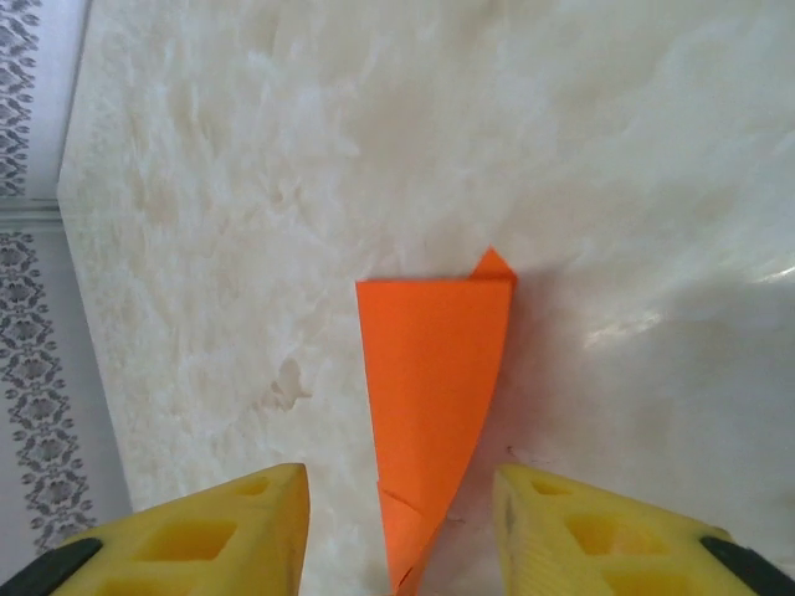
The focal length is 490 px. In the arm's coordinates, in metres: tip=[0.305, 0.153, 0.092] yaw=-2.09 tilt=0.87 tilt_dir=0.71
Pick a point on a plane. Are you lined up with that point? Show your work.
Plane: at (435, 373)
Going straight down, the gripper lands at: (604, 383)
Gap right in the picture ≈ -0.063 m
Gap up in the picture ≈ -0.011 m (measured in the arm's xy plane; from this camera angle, the point appears above the landing spot)
Picture right, in the arm's axes = (cos(yaw), sin(yaw)) = (cos(-2.09), sin(-2.09)) = (-0.496, -0.868)
Picture up, in the arm's axes = (-sin(yaw), cos(yaw)) = (0.868, -0.496)
Move = gap right × picture right + gap up × picture up = -0.063 × (-0.496, -0.868) + (-0.011) × (0.868, -0.496) = (0.022, 0.060) m
Target = tip + move = (0.305, 0.153) + (0.022, 0.060) = (0.327, 0.213) m
Distance to move = √(0.022² + 0.060²) = 0.064 m
Lined up (within 0.02 m)? 0.064 ≥ 0.02, so no
